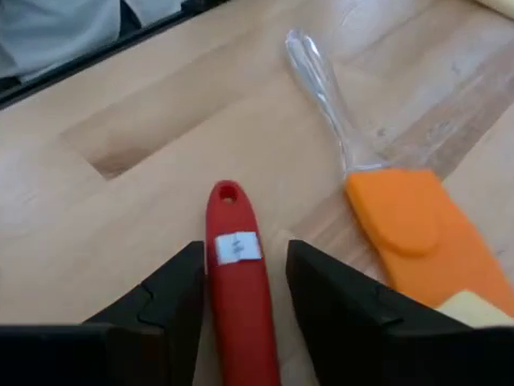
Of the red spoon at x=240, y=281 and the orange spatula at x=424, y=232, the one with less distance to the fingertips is the red spoon.
